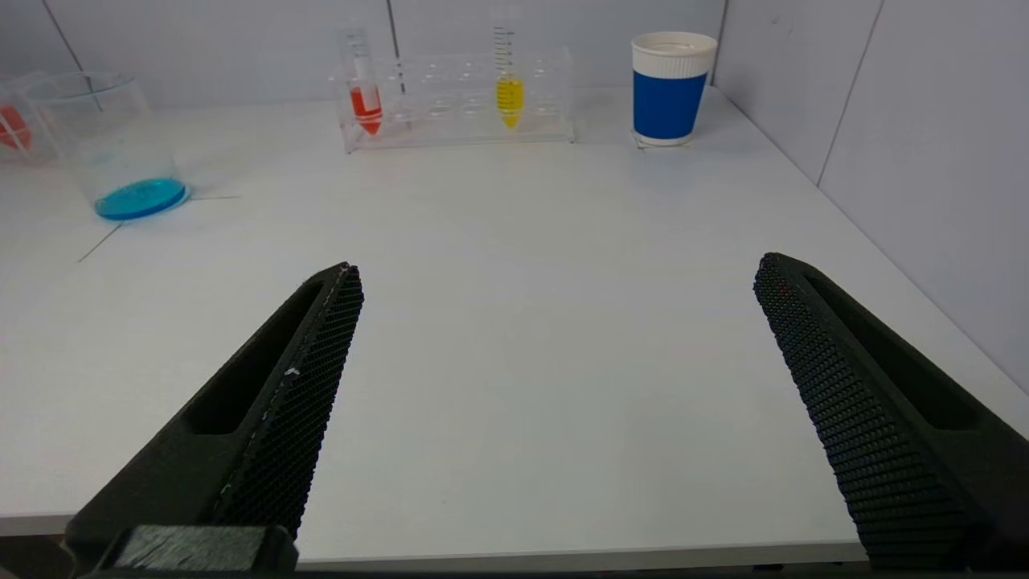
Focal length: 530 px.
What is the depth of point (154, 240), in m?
0.417
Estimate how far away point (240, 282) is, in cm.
36.7
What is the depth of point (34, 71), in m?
0.653
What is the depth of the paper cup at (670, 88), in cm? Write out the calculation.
Actual span ≈ 6.3 cm
Edges: (633, 89), (703, 88)
Apparent span = √((703 - 633)² + (89 - 88)²) = 70 px
Distance = focal length · actual span / apparent span = 530 · 6.3 / 70 = 47.7 cm
